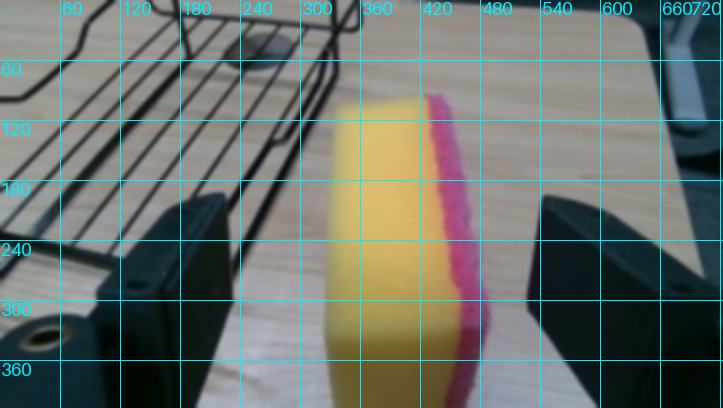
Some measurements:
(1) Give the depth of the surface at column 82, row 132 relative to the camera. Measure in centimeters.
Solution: Approximately 31.3 cm
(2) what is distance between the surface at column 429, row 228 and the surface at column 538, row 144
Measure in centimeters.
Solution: Approximately 20.5 cm
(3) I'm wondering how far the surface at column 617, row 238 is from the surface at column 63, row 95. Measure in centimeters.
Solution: Approximately 35.4 cm
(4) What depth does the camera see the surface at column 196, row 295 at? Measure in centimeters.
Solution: Approximately 8.1 cm
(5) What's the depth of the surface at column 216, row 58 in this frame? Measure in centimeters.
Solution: Approximately 36.2 cm
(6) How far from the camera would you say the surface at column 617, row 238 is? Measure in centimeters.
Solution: Approximately 8.8 cm
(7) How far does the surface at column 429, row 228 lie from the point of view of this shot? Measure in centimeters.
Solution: Approximately 10.8 cm
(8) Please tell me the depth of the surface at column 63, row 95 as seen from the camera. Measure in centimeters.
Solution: Approximately 34.1 cm
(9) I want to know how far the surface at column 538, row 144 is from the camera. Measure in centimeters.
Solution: Approximately 29.2 cm
